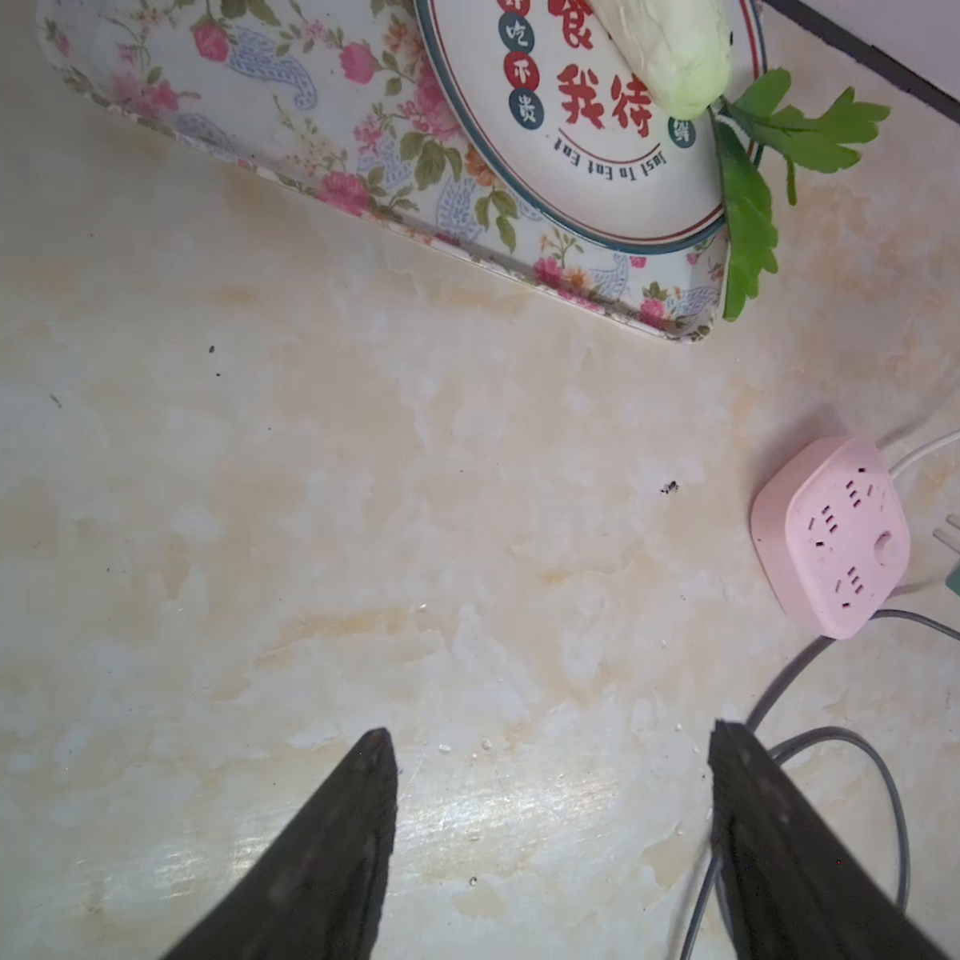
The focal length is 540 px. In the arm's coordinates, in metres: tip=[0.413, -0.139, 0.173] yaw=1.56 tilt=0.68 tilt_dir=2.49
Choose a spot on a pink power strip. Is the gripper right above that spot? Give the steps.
Pink power strip: pixel (826, 518)
Spot straight below the gripper: (394, 602)
Error right in the image ≈ 0.241 m
Error up in the image ≈ 0.032 m
Image right, in the arm's axes = (cos(yaw), sin(yaw)) = (cos(1.56), sin(1.56)) = (0.011, 1.000)
Image up, in the arm's axes = (-sin(yaw), cos(yaw)) = (-1.000, 0.011)
Move = error right · image right + error up · image up = 0.241 · (0.011, 1.000) + 0.032 · (-1.000, 0.011) = (-0.029, 0.241) m
Goal = tip + move = (0.413, -0.139) + (-0.029, 0.241) = (0.384, 0.102) m
Length of the move = √((-0.029)² + 0.241²) = 0.243 m
Lined up (within 0.02 m)? 0.243 ≥ 0.02, so no
